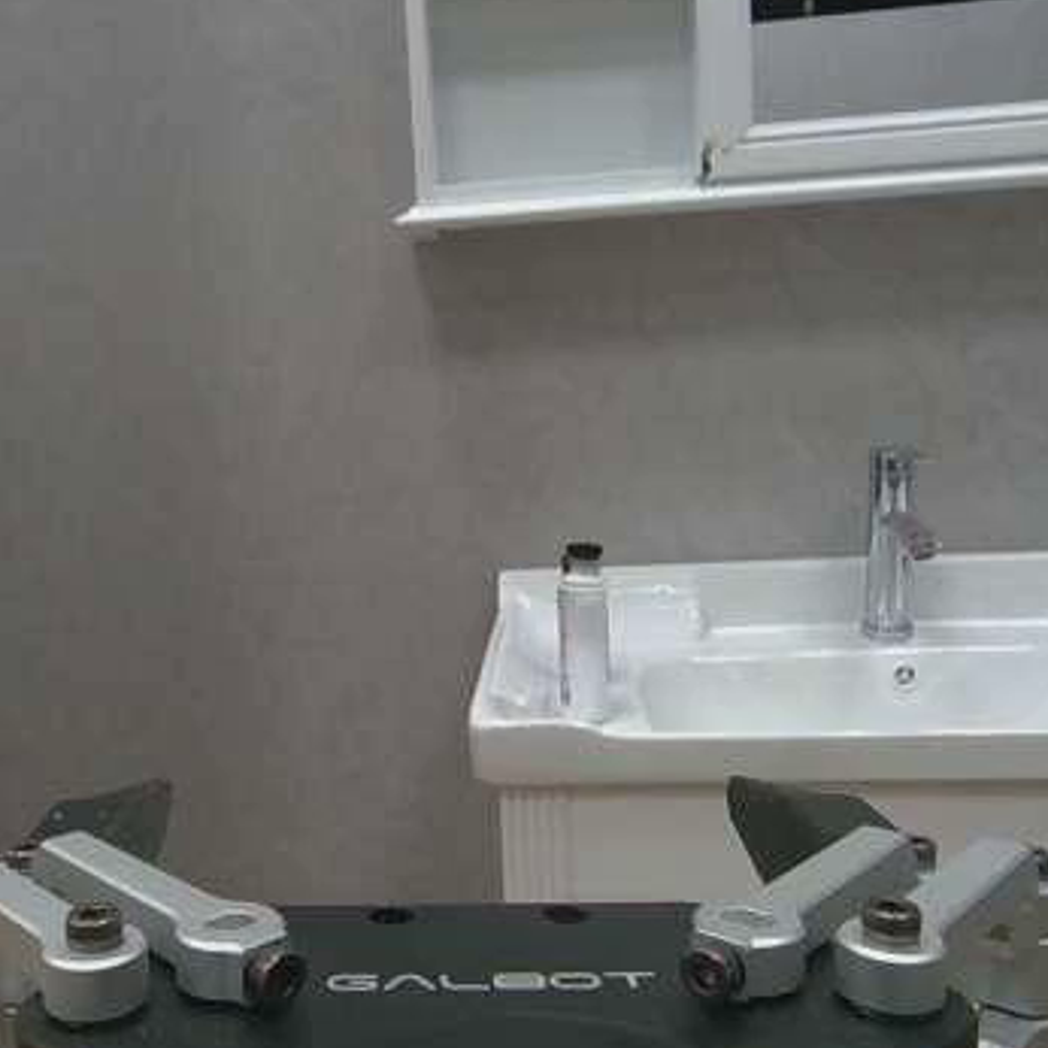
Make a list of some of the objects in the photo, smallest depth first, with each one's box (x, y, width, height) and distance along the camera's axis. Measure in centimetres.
- white bottle: [557, 542, 55, 182], 98.5 cm
- chrome faucet: [860, 448, 79, 194], 120.0 cm

